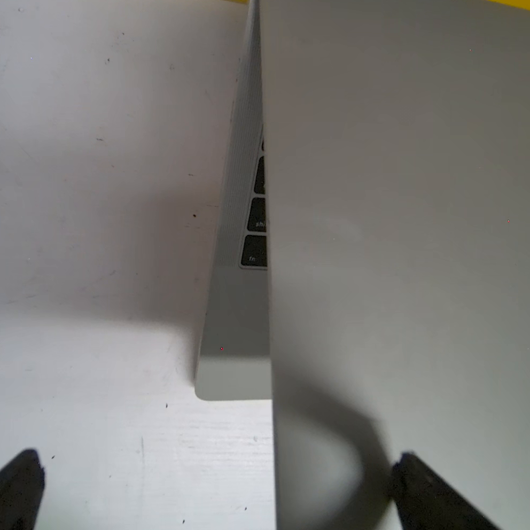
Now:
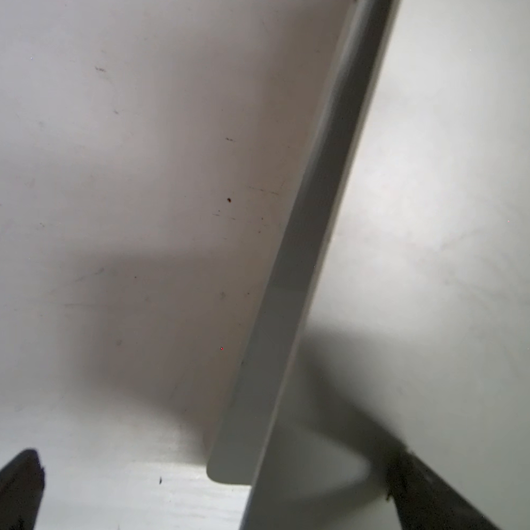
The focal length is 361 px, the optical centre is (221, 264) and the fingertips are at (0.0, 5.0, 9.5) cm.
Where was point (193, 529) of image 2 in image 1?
[191, 435]
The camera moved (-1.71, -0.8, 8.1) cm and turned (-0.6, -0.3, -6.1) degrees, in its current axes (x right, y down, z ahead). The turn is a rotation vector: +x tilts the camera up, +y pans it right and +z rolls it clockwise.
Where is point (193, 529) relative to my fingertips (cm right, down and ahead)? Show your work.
Match in image 1: (191, 435)
Lens distortion: small
With the camera's turn undone = (191, 435) rotated by (0.6, 0.3, 6.1) degrees = (175, 426)
Disparity in y = 426 − 529 = -103 px
Pixels from centre = 426 − 264 = 162 px
Depth = (focal length × move down − pixels from centre × move ahead) / disparity = (361 × (-0.8) − 162 × 8.1) / (-103) = (-288.8 − 1312.2) / (-103) = -1601 / (-103) = 15.5 cm
Right of the camera ≈ -1.2 cm
Down from the camera ≈ 10.7 cm
From the fingertips = (right, down, depth) − fingertips = (-1.2, 10.7, 15.5) − (0.0, 5.0, 9.5) = (-1.2, 5.7, 6.0) cm
Between the fingers? no
